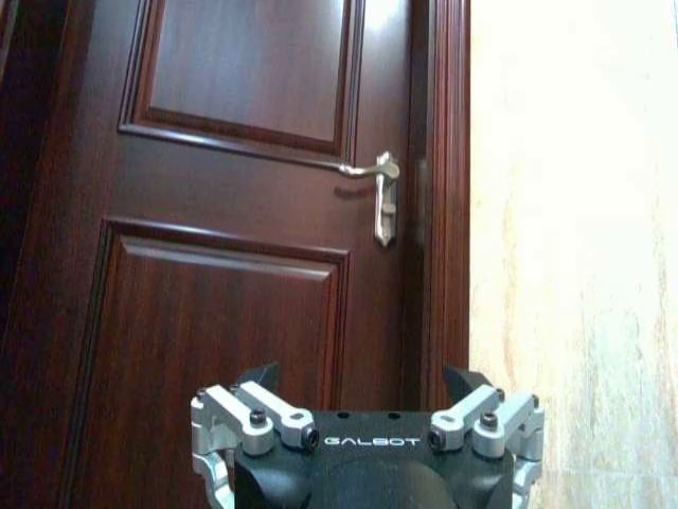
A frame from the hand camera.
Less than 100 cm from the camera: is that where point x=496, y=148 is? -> yes
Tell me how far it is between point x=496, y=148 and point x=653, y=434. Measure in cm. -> Approximately 47.2 cm.
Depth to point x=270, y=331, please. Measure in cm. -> Roughly 62.4 cm from the viewpoint.
